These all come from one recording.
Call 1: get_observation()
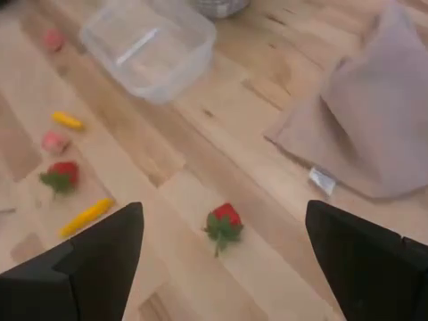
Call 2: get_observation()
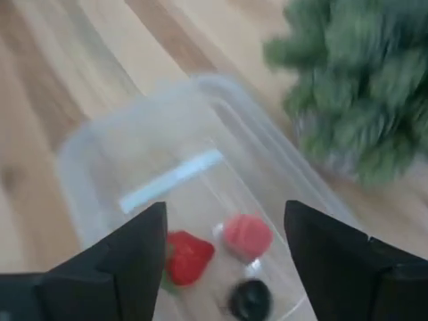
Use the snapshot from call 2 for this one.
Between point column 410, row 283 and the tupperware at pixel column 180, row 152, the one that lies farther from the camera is the tupperware at pixel column 180, row 152.
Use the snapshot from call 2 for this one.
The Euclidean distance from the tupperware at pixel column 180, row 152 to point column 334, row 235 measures 164mm.
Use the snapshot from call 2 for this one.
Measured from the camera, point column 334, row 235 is 77mm away.
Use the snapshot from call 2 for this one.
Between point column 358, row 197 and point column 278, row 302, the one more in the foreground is point column 278, row 302.
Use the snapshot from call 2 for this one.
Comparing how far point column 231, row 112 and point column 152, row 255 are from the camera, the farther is point column 231, row 112.
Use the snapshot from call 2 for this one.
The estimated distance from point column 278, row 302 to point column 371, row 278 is 133mm.
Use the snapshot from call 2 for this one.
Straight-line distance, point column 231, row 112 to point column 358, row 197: 111mm.
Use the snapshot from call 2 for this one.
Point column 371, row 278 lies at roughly 62mm from the camera.
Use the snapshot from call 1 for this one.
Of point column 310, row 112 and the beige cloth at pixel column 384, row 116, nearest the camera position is the beige cloth at pixel column 384, row 116.
